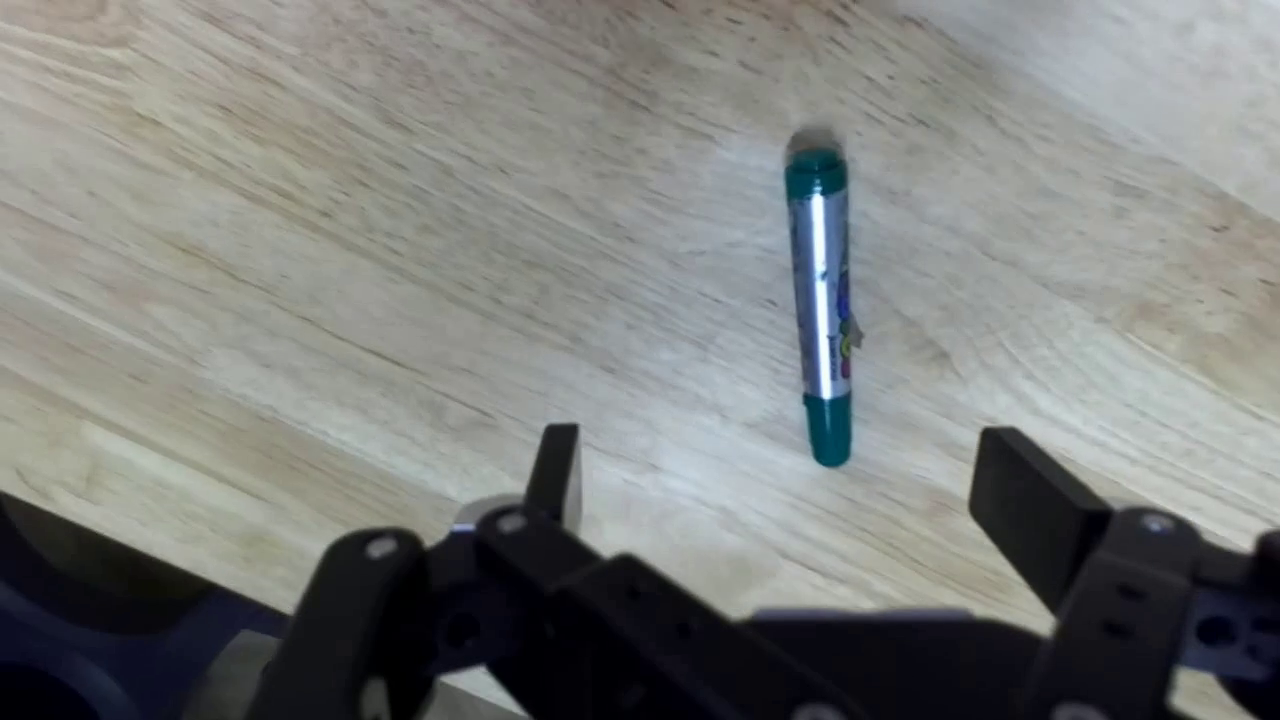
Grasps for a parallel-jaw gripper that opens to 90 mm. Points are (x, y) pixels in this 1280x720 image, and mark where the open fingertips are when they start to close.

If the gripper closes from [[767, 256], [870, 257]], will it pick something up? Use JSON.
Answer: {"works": true}

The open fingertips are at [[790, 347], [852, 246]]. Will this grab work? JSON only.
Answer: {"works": false, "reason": "too_narrow"}

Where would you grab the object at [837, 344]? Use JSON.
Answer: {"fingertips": [[766, 319], [879, 307]]}

